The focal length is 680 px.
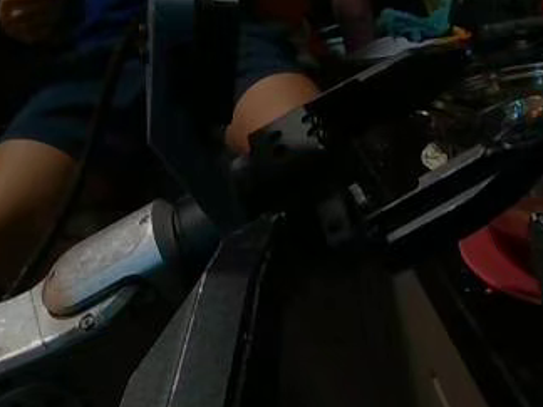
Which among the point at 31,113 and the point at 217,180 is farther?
the point at 31,113

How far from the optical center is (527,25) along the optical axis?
816 millimetres

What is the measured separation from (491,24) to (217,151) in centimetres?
83.9

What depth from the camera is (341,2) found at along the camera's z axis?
1.318m

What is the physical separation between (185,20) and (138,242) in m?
0.085

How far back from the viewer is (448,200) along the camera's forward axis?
239 millimetres

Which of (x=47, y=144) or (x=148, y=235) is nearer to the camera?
(x=148, y=235)

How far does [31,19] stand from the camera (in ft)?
3.222

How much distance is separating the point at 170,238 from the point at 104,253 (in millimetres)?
25

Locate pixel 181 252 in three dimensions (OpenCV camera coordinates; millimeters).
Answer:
(-32, 16, 254)

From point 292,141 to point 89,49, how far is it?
89.6 centimetres

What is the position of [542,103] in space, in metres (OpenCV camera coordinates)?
(0.164, -0.061, 0.393)

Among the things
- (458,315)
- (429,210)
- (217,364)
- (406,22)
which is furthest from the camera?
(406,22)

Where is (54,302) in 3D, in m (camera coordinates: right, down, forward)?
(-0.078, 0.035, 0.261)

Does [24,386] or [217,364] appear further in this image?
[24,386]

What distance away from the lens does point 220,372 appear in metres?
0.075

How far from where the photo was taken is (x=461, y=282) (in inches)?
13.61

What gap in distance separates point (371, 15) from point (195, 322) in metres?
1.314

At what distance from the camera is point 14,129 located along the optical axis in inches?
38.68

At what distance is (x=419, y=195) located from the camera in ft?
0.794

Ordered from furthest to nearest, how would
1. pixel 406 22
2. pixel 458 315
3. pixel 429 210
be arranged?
pixel 406 22 > pixel 458 315 > pixel 429 210

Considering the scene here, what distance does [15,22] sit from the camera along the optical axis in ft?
3.231

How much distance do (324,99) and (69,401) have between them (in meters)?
0.146
